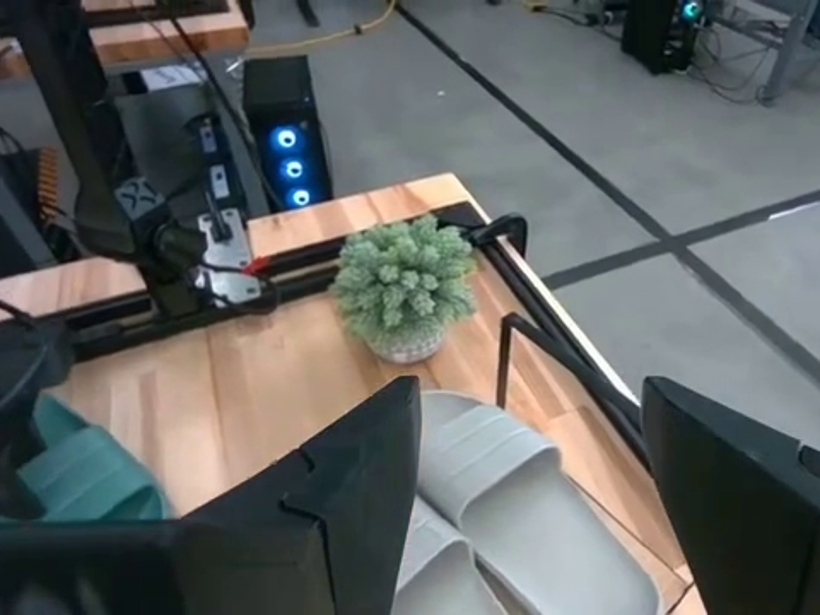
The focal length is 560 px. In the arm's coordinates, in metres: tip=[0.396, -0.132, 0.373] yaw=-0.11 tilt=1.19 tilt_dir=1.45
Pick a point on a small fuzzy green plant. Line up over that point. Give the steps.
Small fuzzy green plant: at (404, 281)
Where the gripper would land: below the image
Gap right in the image ≈ -0.090 m
Gap up in the image ≈ 0.333 m
Image right, in the arm's axes = (cos(yaw), sin(yaw)) = (cos(-0.11), sin(-0.11)) = (0.994, -0.110)
Image up, in the arm's axes = (-sin(yaw), cos(yaw)) = (0.110, 0.994)
Move = gap right × image right + gap up × image up = -0.090 × (0.994, -0.110) + 0.333 × (0.110, 0.994) = (-0.053, 0.341) m
Target = tip + move = (0.396, -0.132) + (-0.053, 0.341) = (0.343, 0.209) m
Distance to move = √((-0.053)² + 0.341²) = 0.345 m
Lined up before the move (within 0.02 m)? 0.345 ≥ 0.02, so no
